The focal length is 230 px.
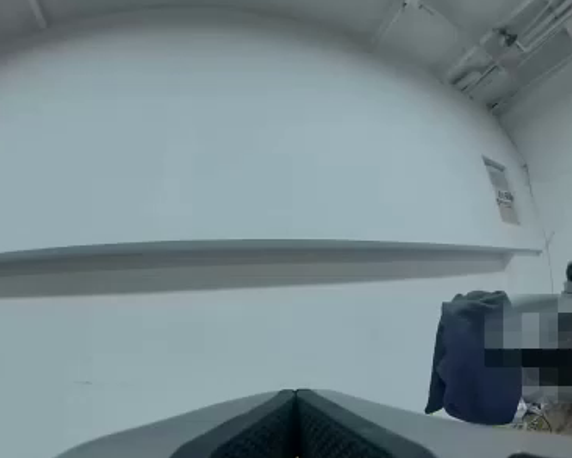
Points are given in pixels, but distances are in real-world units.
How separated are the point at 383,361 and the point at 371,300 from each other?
31.5 cm

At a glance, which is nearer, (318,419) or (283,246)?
(318,419)

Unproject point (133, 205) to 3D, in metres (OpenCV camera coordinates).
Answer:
(-0.528, -0.098, 0.753)

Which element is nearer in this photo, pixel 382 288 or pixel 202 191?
pixel 202 191

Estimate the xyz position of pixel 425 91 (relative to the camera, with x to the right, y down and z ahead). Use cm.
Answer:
(109.6, -115.3, 166.2)

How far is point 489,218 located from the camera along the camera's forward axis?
1379 millimetres

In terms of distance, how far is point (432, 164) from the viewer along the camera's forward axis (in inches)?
52.11

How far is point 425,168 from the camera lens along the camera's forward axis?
4.223ft

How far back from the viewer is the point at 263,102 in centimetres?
107.3

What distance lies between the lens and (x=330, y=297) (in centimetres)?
101.0

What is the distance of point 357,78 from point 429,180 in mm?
771

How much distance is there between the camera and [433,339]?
1096 mm

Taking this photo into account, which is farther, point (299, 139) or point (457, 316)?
point (299, 139)

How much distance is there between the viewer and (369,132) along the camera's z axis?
48.21 inches

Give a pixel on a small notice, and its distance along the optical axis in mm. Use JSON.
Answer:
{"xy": [504, 189], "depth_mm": 1618}

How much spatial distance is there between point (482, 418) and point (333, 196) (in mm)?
922

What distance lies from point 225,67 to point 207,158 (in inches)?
22.79

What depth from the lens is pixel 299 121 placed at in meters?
1.094

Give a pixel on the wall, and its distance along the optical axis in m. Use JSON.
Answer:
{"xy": [183, 160], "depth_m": 0.864}
